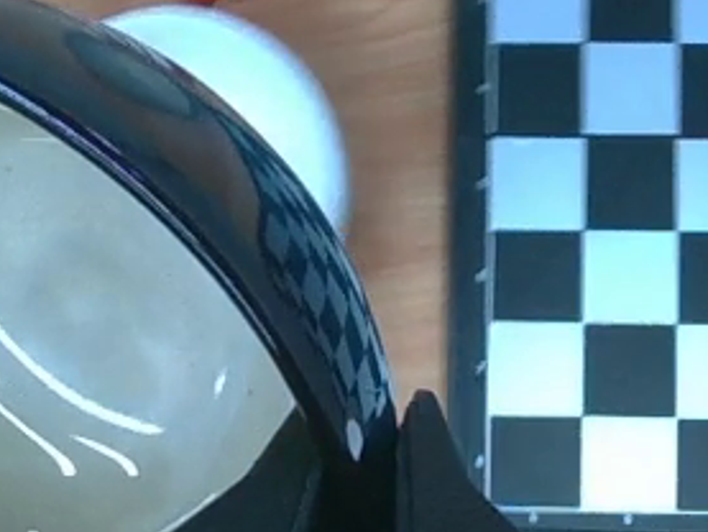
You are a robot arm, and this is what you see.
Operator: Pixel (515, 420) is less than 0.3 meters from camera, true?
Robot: no
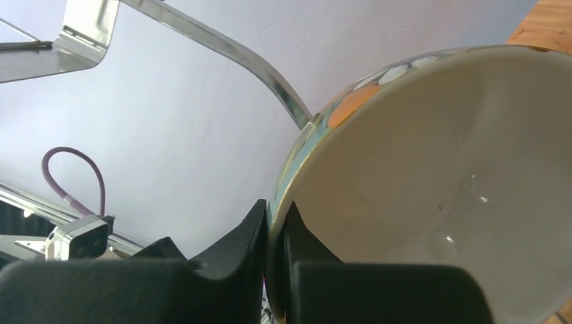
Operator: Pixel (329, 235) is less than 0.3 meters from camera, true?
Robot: yes
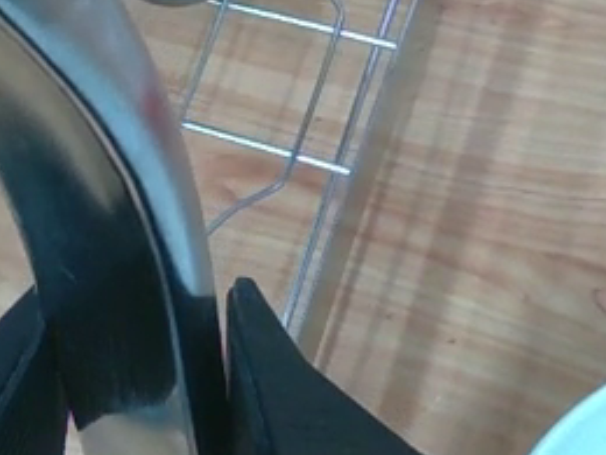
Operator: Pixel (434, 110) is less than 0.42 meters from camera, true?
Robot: yes
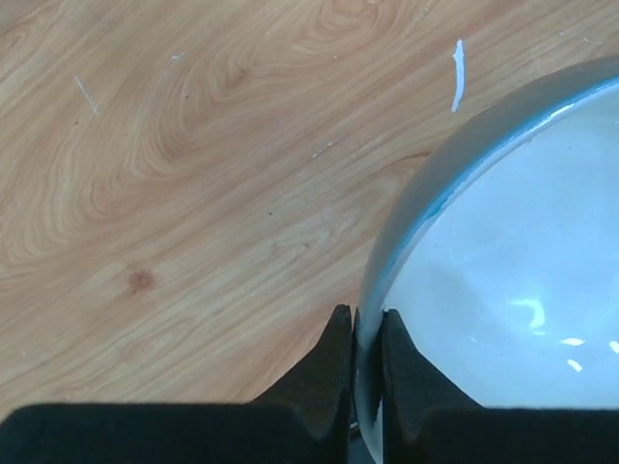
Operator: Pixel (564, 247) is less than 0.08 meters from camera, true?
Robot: no
